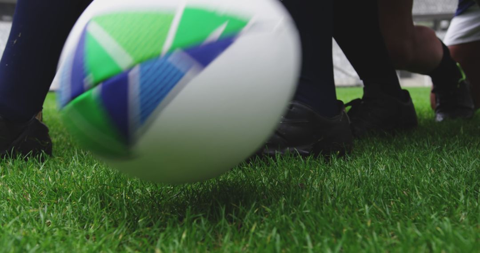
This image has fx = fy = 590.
Q: What depth would a depth sensor at the camera report for the black cleat located at (x=310, y=133)? Use a full sentence.
A: The distance between the lens and the black cleat located at (x=310, y=133) is 1.328 metres.
Q: What depth would a depth sensor at the camera report for pixel (x=134, y=72)? Use a full sentence.
A: The distance between the lens and pixel (x=134, y=72) is 0.926 metres.
Q: What depth would a depth sensor at the camera report for pixel (x=277, y=38)? Use a full sentence.
A: The distance between the lens and pixel (x=277, y=38) is 0.981 metres.
Q: What depth would a depth sensor at the camera report for pixel (x=98, y=134)? Use a full sentence.
A: The distance between the lens and pixel (x=98, y=134) is 0.958 metres.
Q: What depth would a depth sensor at the camera report for pixel (x=270, y=89)? Use a full sentence.
A: The distance between the lens and pixel (x=270, y=89) is 0.965 metres.
